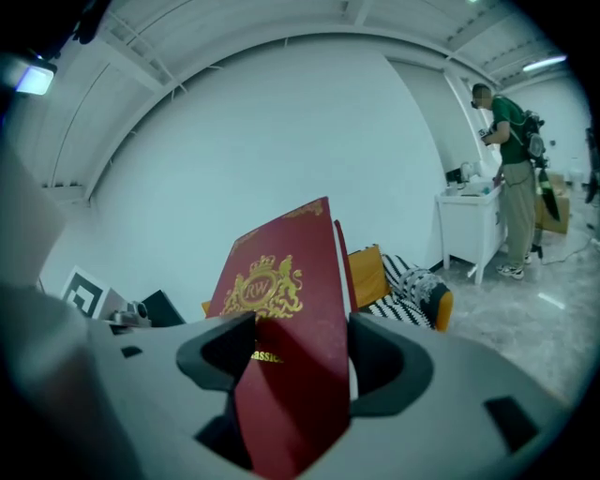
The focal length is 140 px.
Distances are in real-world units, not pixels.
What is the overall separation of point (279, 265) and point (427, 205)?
1534 millimetres

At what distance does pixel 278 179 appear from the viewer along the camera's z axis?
3.082 feet

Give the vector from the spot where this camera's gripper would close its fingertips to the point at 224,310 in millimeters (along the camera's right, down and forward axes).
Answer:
(-64, 11, 9)

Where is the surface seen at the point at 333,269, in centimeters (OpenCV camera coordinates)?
(2.2, 1.8, 9.3)

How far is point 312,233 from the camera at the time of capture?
0.12 metres

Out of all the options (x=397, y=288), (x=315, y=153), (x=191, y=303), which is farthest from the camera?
(x=191, y=303)

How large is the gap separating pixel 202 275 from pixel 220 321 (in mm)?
1331

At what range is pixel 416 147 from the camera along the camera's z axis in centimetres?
89.4

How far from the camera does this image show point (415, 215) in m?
1.03

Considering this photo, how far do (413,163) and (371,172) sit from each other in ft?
1.50

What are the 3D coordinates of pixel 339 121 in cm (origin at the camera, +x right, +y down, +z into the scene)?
(29.2, -90.8, 84.7)

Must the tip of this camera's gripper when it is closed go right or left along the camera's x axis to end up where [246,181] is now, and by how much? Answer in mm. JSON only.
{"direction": "left", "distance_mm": 385}

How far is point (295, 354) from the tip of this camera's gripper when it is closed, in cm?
3.9

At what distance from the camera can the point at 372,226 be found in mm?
1043

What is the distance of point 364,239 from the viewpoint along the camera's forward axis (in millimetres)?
1064

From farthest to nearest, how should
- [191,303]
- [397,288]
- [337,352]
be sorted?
[191,303], [397,288], [337,352]

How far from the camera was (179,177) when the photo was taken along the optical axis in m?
0.88

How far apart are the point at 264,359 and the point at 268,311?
0.03 meters

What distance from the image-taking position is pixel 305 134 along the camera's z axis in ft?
2.85

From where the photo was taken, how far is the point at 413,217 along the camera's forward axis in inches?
40.84

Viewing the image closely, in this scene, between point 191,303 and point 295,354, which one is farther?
point 191,303

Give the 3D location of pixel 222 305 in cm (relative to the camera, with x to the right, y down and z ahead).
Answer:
(-7.5, 6.0, 12.0)

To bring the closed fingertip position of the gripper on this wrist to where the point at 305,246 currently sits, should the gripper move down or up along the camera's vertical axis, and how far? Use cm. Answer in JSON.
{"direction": "up", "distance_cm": 5.0}

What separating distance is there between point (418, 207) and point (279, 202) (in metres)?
1.19

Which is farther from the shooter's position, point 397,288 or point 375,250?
point 375,250

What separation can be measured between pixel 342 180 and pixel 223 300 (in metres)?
1.05

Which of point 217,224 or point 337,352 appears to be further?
point 217,224
